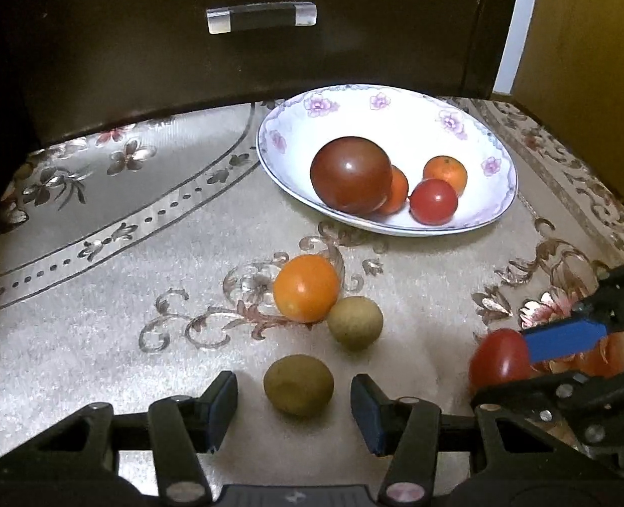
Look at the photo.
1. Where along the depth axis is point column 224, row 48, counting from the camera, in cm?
28.5 cm from the camera.
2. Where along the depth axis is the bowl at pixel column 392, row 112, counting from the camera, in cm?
30.1 cm from the camera.
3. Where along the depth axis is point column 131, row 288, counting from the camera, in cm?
19.2 cm from the camera.
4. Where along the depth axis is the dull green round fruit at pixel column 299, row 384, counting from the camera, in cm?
14.1 cm from the camera.
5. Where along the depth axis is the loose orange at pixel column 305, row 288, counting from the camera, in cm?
16.9 cm from the camera.
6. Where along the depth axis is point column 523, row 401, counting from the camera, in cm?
11.9 cm from the camera.
